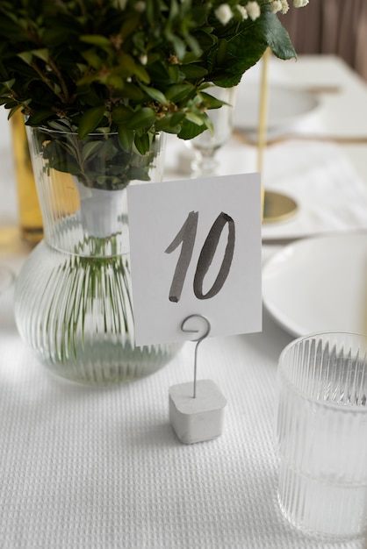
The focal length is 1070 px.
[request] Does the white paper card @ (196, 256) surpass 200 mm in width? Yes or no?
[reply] no
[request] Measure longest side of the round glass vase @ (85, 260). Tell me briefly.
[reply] I'd say 180 mm.
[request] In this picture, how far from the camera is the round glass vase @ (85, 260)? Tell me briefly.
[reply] That's 786 mm.
